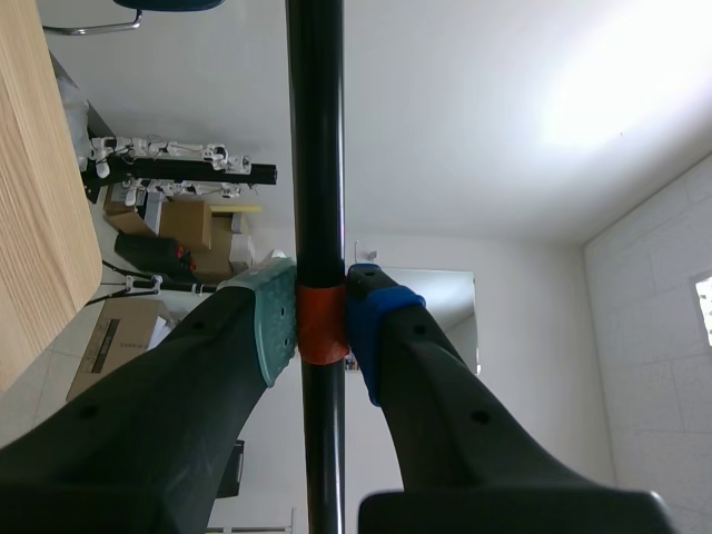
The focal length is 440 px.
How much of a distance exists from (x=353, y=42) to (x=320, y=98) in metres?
1.386

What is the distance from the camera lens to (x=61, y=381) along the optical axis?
70.85 inches

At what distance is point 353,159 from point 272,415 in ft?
4.956

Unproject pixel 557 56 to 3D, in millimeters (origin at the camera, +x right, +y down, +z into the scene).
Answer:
(602, -645, 1332)

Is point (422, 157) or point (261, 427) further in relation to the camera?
point (261, 427)

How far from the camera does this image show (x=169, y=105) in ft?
5.369

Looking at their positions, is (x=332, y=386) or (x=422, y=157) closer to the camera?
(x=332, y=386)

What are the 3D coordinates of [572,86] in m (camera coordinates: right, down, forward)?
(0.699, -0.596, 1.440)

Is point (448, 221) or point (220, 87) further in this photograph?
point (448, 221)

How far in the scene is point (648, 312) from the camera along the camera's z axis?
79.57 inches

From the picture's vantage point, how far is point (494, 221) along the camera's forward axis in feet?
7.980

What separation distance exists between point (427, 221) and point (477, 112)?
937 mm

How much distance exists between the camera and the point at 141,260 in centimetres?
213.3

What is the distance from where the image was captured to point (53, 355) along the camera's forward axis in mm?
1743

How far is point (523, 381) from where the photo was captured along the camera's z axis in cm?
250.1

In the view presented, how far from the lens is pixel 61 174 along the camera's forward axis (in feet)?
1.526

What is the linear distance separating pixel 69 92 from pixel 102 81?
0.409ft

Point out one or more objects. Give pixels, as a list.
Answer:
- orange band [320,347]
